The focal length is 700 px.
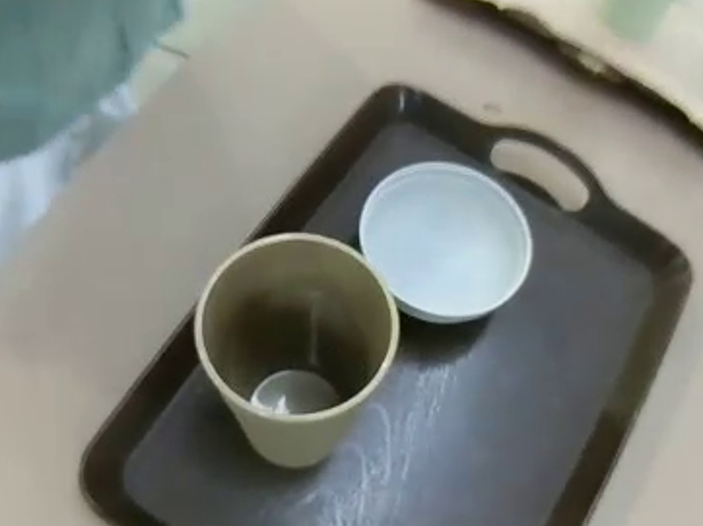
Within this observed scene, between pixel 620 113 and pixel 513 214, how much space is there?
0.215m

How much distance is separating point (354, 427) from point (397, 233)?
0.133 m

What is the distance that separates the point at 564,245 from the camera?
1.713 feet

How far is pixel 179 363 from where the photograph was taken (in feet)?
1.434

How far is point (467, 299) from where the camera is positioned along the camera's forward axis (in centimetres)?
46.8

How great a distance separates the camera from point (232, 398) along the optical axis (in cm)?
28.0

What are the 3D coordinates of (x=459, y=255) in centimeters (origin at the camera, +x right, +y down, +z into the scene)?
(7.5, -0.6, 48.9)

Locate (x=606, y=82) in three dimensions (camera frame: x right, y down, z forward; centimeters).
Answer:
(23.6, -17.2, 61.6)

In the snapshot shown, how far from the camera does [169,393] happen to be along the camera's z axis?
17.17 inches

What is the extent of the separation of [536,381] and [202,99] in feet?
1.109

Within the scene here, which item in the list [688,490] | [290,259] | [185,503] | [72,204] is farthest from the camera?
[72,204]

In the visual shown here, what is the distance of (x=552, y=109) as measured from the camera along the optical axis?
0.591 m

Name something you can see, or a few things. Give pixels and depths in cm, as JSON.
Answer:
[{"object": "brown tray", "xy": [503, 451], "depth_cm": 44.5}]

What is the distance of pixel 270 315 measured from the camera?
14.54 inches

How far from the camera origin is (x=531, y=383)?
468 millimetres

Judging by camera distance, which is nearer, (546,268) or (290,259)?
(290,259)

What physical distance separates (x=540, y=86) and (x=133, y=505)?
1.561 feet

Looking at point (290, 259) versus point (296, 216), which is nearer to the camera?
point (290, 259)
